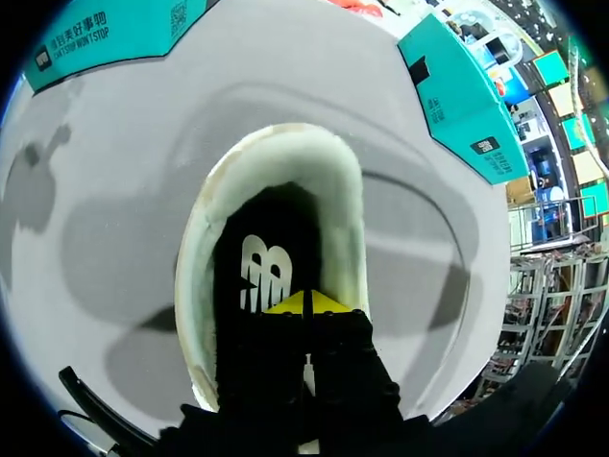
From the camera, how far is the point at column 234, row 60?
Around 159 mm
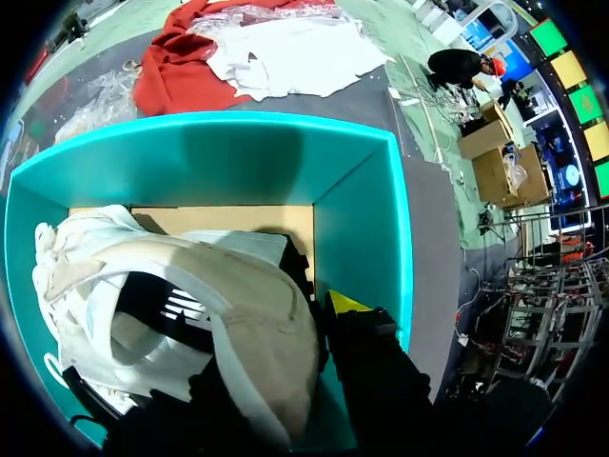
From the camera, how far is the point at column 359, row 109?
Around 1223 mm
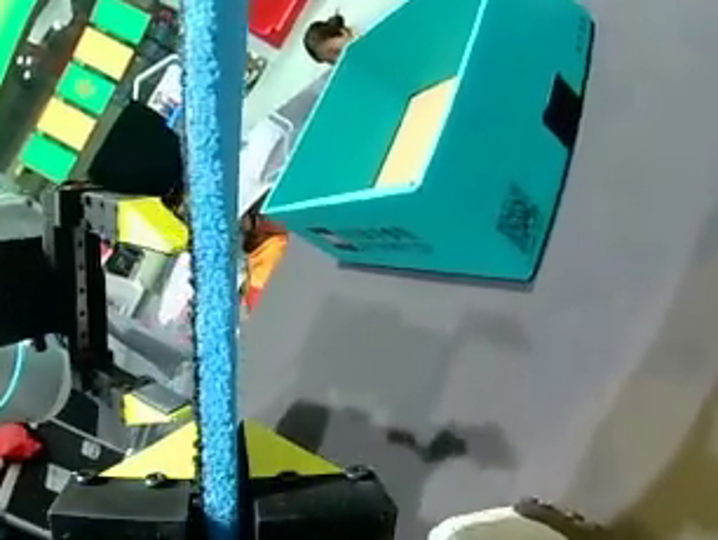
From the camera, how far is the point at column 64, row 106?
Around 6302 mm
